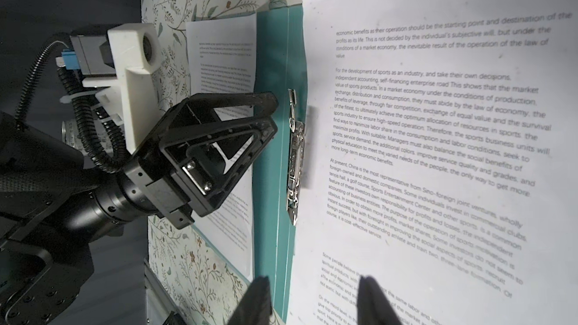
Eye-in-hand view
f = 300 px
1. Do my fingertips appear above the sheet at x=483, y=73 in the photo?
No.
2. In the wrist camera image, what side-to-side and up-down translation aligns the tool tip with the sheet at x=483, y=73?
I'd say 98mm to the right and 36mm up.
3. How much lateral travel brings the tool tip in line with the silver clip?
Around 14mm to the left.
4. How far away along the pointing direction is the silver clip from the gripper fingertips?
That'd be 181mm.
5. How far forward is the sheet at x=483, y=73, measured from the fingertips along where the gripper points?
The sheet at x=483, y=73: 100mm.
